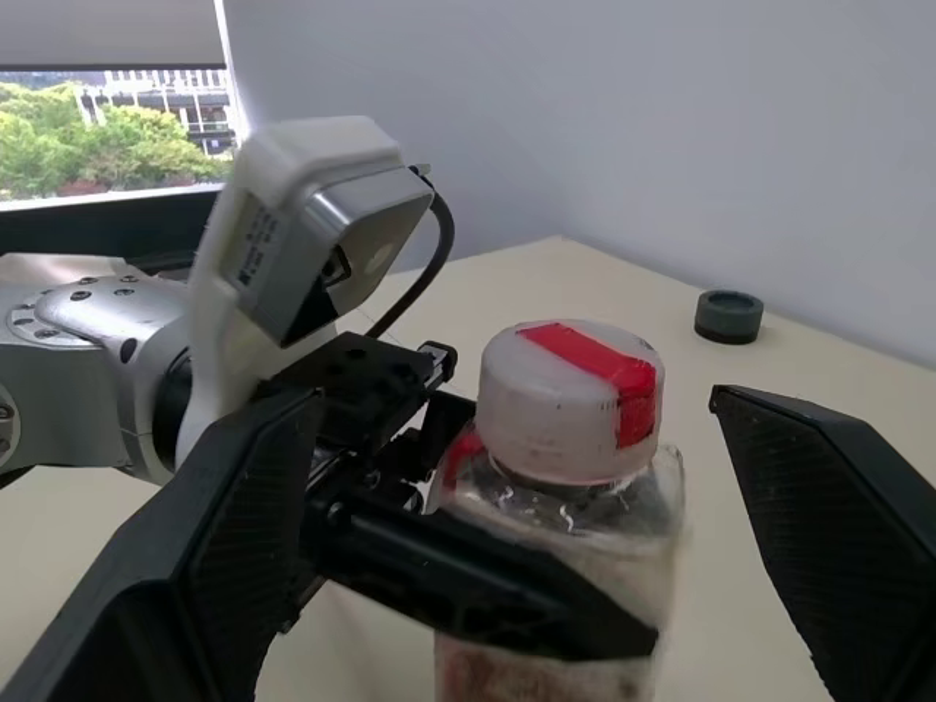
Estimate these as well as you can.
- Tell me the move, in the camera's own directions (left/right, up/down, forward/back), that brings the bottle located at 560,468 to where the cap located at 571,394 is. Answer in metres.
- 0.001 meters to the right; 0.014 meters up; 0.005 meters back
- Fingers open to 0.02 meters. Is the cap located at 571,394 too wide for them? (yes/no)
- yes
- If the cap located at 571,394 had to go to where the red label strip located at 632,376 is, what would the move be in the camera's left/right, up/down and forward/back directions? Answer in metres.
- 0.012 meters to the right; 0.003 meters up; 0.004 meters forward
